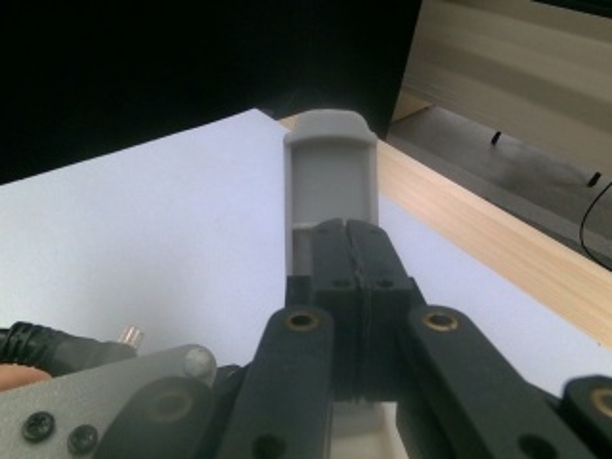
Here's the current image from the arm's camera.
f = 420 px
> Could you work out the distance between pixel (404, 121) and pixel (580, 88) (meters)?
Best guess: 0.860m.
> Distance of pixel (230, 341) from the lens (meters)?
Pixel (230, 341) sits about 0.253m away.
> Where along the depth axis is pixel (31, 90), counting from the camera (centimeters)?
That's 56.9cm.
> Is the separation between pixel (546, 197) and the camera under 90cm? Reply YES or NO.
NO
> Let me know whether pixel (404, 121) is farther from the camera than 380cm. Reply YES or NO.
NO
